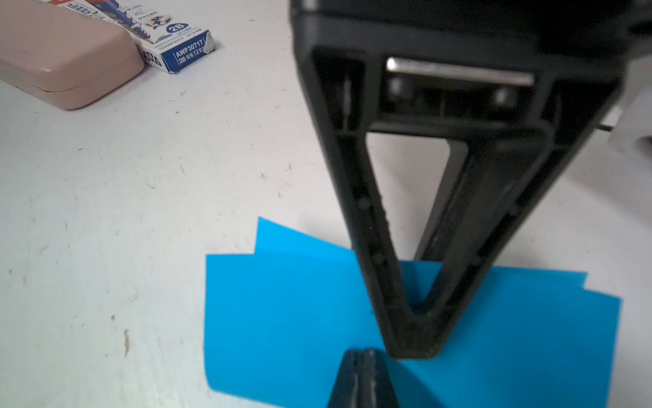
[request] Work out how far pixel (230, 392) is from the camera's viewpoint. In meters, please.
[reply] 0.110 m
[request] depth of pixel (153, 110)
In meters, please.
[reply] 0.219 m
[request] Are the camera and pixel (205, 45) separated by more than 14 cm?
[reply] Yes
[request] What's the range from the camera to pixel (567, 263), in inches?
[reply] 4.9 in
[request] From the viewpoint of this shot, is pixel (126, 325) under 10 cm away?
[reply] No
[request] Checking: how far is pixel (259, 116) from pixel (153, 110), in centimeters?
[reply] 7.7 cm
